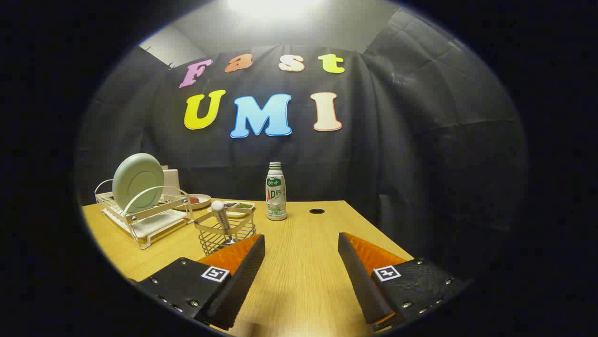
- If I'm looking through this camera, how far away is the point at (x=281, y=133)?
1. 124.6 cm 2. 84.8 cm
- 2. 84.8 cm
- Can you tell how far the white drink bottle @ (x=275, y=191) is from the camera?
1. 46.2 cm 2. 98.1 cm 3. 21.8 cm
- 1. 46.2 cm
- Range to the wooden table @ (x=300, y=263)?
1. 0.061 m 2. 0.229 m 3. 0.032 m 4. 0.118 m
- 2. 0.229 m
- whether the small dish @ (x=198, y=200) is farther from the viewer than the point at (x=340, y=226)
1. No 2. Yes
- 2. Yes
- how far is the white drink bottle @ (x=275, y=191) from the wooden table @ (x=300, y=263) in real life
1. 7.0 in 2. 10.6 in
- 2. 10.6 in
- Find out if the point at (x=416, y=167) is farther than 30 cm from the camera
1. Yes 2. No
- 1. Yes
